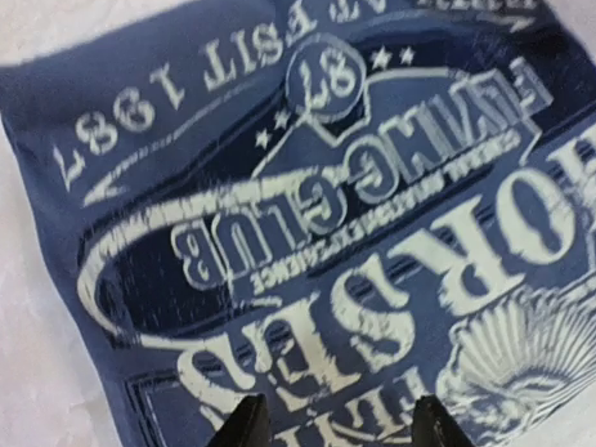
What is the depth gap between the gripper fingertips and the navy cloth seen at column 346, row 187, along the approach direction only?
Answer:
9.0cm.
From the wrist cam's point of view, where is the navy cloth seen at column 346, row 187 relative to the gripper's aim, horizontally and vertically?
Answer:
0.2cm right, 1.8cm up.
